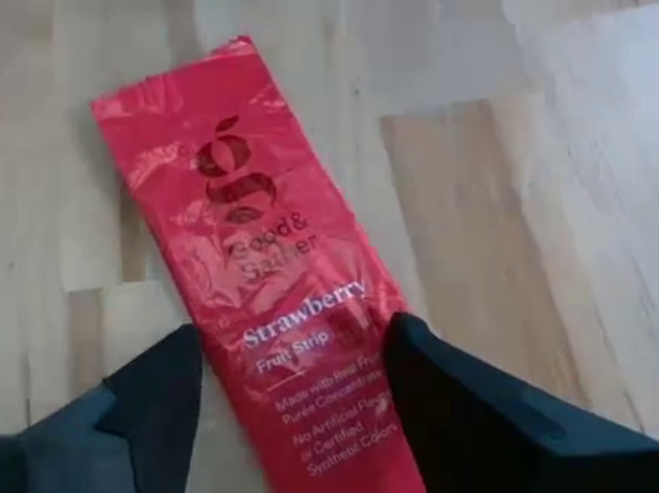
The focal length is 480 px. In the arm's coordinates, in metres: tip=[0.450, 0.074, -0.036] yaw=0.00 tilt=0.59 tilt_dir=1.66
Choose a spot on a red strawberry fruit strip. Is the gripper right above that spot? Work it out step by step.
Red strawberry fruit strip: at (263, 279)
Spot straight below the gripper: (308, 346)
Error right in the image: about -0.010 m
Error up in the image: about 0.016 m
Image right, in the arm's axes = (cos(yaw), sin(yaw)) = (cos(0.00), sin(0.00)) = (1.000, 0.000)
Image up, in the arm's axes = (-sin(yaw), cos(yaw)) = (0.000, 1.000)
Move = error right * image right + error up * image up = -0.010 * (1.000, 0.000) + 0.016 * (0.000, 1.000) = (-0.010, 0.016) m
Goal = tip + move = (0.450, 0.074) + (-0.010, 0.016) = (0.440, 0.090) m
Length of the move = sqrt((-0.010)^2 + 0.016^2) = 0.019 m
Lined up (within 0.02 m)? 0.019 < 0.02, so yes
